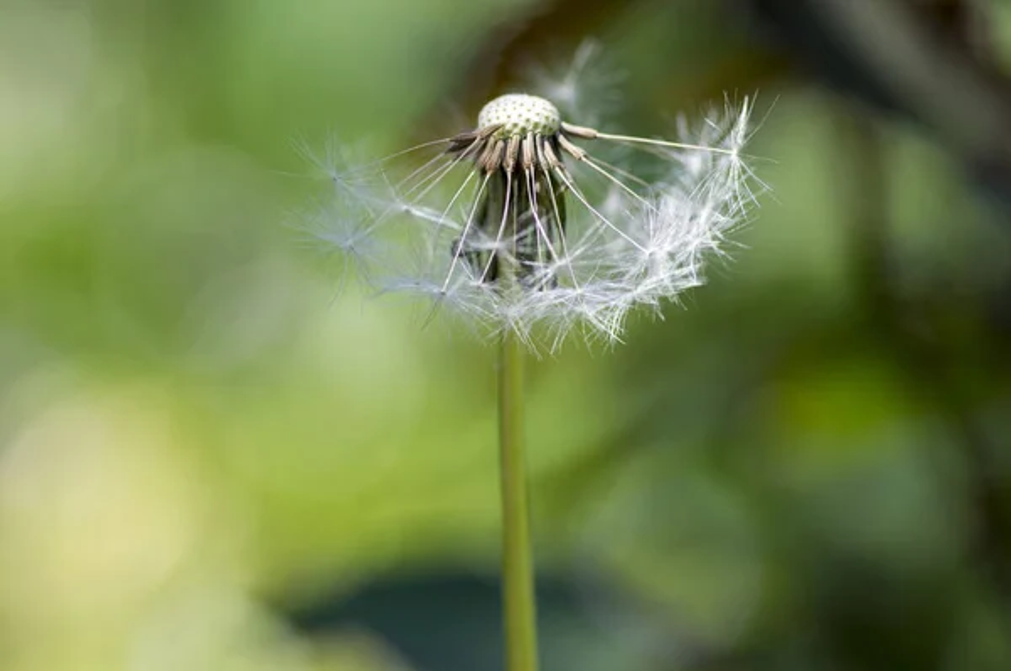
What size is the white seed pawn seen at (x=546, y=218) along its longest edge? Around 1.7 in
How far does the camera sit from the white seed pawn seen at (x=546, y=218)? Around 7.0 in
